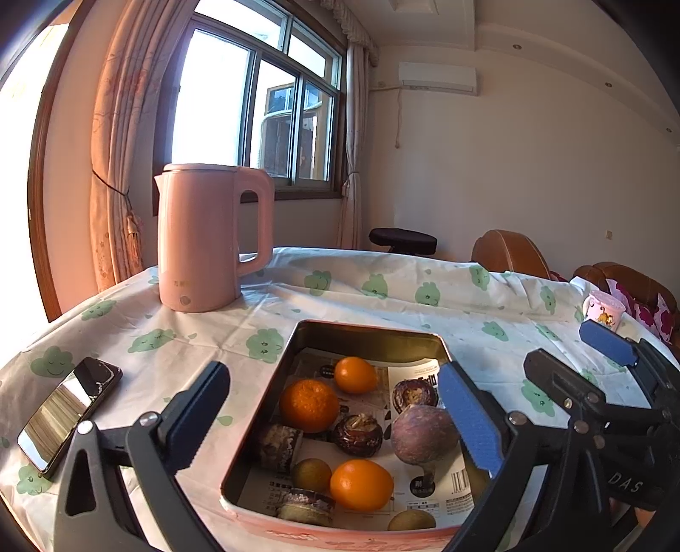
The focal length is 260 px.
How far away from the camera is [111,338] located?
24.5cm

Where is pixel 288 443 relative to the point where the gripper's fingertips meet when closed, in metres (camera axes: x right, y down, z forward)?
(-0.027, 0.061, 0.010)

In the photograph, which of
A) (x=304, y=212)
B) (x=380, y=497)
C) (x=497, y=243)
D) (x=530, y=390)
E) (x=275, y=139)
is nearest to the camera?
(x=380, y=497)

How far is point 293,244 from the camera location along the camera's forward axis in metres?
1.844

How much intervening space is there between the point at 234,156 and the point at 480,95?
234.5 centimetres

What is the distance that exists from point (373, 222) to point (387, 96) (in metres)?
1.413

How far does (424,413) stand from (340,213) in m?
2.368

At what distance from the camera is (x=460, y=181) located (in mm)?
2113

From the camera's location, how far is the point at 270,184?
35.4 centimetres

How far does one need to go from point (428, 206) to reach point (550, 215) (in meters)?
1.301

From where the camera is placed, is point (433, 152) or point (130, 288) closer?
point (130, 288)

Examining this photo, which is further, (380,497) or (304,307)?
(304,307)

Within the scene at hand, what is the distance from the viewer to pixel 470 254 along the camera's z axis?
2.293 meters

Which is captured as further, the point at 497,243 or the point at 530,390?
the point at 497,243

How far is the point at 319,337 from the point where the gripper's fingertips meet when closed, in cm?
14.3

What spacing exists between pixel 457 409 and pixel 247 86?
1697 mm

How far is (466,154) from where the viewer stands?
1.996m

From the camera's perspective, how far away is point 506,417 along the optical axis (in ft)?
0.204

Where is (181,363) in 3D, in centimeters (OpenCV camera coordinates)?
(-16.3, 7.8, 23.9)

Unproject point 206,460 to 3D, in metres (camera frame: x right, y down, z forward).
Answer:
(-0.092, 0.124, 0.143)

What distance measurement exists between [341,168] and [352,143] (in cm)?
26.8

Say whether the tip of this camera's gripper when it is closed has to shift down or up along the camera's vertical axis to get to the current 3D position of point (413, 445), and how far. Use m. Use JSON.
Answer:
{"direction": "down", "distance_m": 0.065}

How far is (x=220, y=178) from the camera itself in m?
0.309

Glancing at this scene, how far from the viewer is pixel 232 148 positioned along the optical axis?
1233 mm

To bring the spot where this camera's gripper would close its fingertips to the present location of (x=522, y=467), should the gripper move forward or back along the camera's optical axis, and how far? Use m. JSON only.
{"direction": "back", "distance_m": 0.090}

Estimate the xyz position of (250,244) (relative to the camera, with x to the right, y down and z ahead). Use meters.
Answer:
(-0.474, -0.267, 1.443)

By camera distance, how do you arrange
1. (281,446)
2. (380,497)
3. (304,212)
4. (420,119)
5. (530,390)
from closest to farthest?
(380,497) < (281,446) < (530,390) < (304,212) < (420,119)
